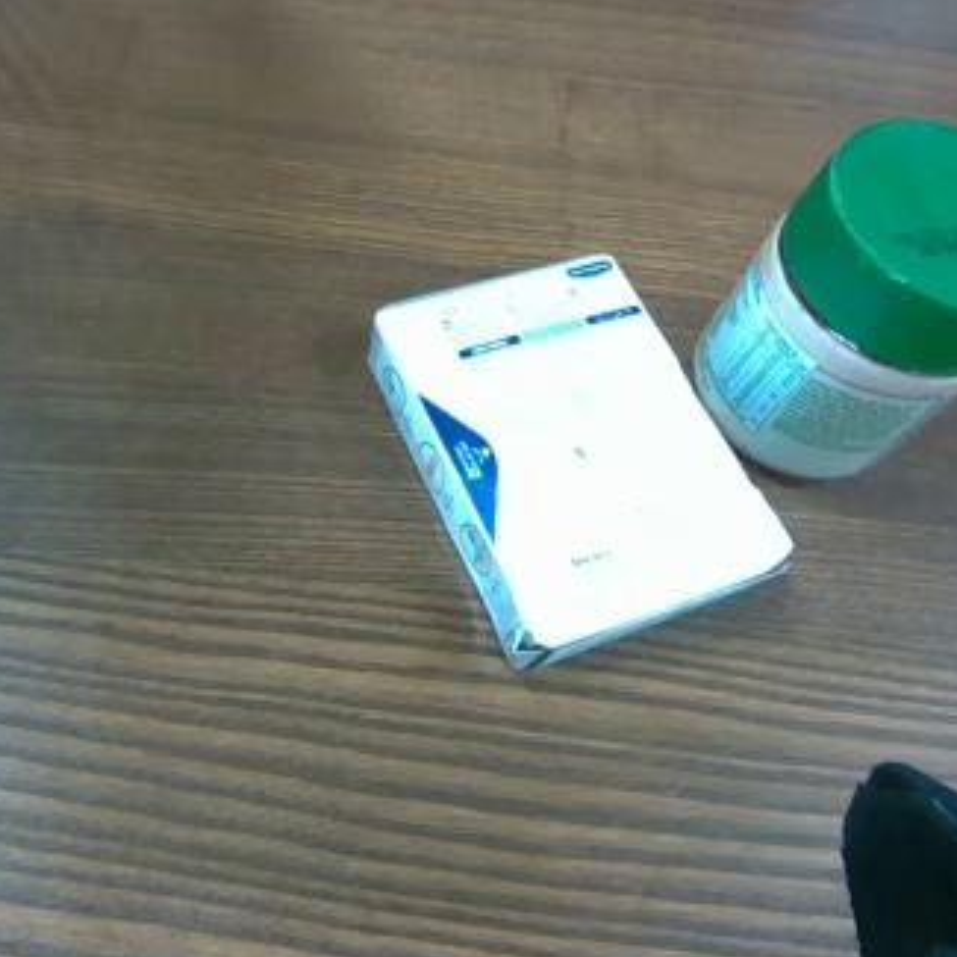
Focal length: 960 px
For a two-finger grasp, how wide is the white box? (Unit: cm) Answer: Somewhere near 8.1 centimeters.
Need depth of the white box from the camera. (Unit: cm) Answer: Roughly 25.3 centimeters from the viewpoint.
